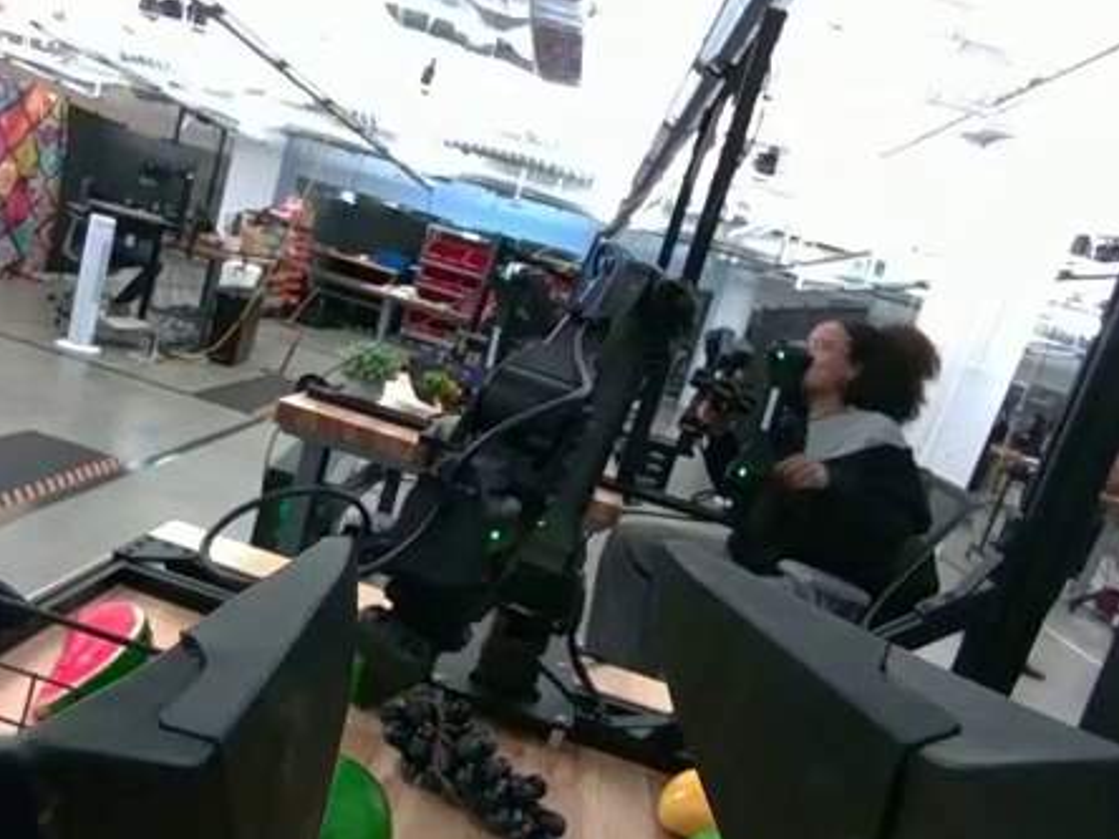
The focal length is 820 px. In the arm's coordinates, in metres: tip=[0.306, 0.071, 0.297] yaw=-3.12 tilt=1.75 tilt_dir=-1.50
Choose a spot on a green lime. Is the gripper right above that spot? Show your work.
Green lime: at (354, 835)
Going straight down, the gripper lands: below the picture
Offset right in the picture: about 0.008 m
Offset up in the picture: about 0.309 m
Picture right, in the arm's axes = (cos(yaw), sin(yaw)) = (cos(-3.12), sin(-3.12)) = (-1.000, -0.022)
Picture up, in the arm's axes = (-sin(yaw), cos(yaw)) = (0.022, -1.000)
Move = offset right * picture right + offset up * picture up = 0.008 * (-1.000, -0.022) + 0.309 * (0.022, -1.000) = (-0.001, -0.309) m
New position = tip + move = (0.306, 0.071) + (-0.001, -0.309) = (0.305, -0.238) m
Length of the move = sqrt((-0.001)^2 + (-0.309)^2) = 0.309 m
Lined up (within 0.02 m)? 0.309 >= 0.02, so no
